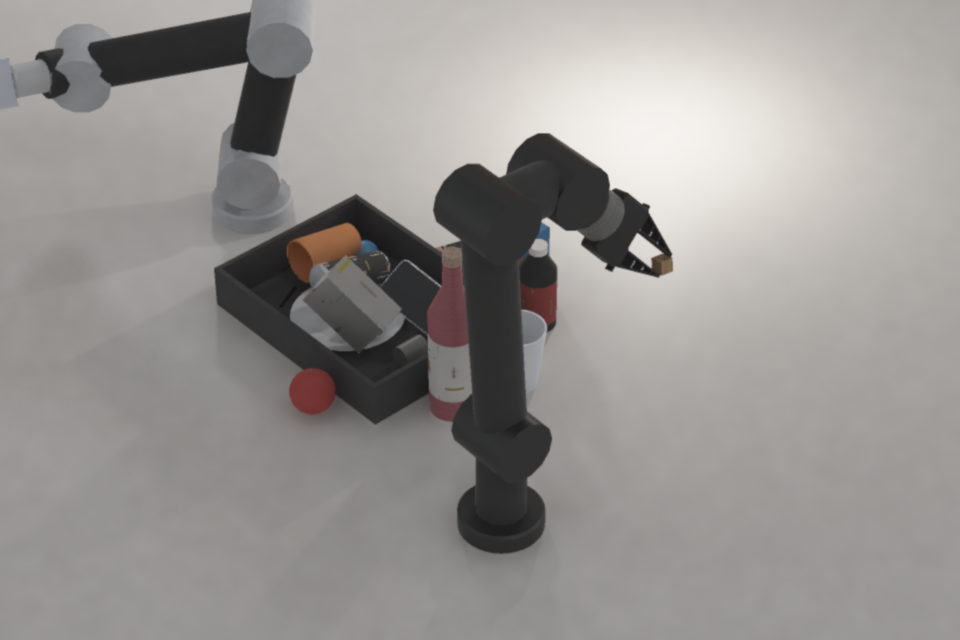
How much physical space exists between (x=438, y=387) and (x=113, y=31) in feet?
4.164

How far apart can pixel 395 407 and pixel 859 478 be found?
28.27 inches

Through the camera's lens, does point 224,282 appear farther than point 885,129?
No

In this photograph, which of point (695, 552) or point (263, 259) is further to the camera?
point (263, 259)

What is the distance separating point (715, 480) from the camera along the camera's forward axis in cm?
379.6

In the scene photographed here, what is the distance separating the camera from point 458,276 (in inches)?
147.72

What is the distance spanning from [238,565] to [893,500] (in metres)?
0.976

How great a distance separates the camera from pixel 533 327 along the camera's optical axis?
394.1cm

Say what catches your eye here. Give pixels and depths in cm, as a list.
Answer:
- bottle [448,341]: 379.8 cm
- cup [322,248]: 409.5 cm

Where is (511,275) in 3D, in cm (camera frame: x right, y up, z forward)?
(4.2, 6.0, 337.8)

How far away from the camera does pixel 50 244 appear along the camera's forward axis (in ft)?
13.942

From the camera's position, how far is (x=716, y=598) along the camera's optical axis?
3.605m

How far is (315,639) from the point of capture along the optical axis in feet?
11.629

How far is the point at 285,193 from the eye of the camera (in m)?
4.301

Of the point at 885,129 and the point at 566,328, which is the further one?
the point at 885,129

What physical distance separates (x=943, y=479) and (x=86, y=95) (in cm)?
156.3

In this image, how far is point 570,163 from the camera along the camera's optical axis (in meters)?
3.429

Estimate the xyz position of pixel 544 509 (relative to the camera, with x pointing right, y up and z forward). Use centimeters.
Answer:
(9.5, -27.8, 370.1)
